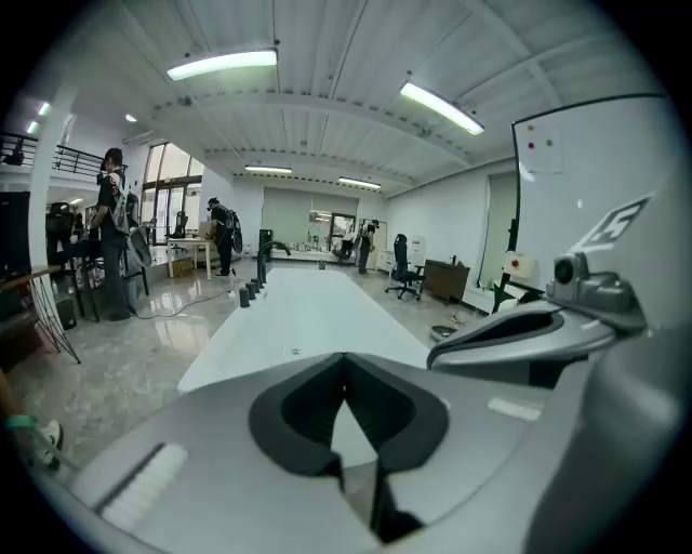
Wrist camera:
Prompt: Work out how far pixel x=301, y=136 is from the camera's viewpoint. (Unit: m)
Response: The distance between the lens and pixel x=301, y=136 is 2.48 m.

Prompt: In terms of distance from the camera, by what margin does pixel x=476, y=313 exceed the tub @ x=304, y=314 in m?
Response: The depth of pixel x=476, y=313 exceeds that of the tub @ x=304, y=314 by 1.61 m.

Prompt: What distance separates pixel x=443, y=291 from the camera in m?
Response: As far as I can tell, pixel x=443, y=291 is 2.76 m from the camera.

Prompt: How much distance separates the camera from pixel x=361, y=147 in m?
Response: The camera is separated from pixel x=361, y=147 by 2.74 m.

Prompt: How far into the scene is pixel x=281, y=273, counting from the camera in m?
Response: Pixel x=281, y=273 lies at roughly 1.40 m from the camera.

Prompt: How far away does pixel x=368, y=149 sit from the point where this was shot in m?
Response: Pixel x=368, y=149 has a depth from the camera of 2.79 m.

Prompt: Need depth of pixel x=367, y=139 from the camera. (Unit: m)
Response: The camera sees pixel x=367, y=139 at a depth of 2.42 m.

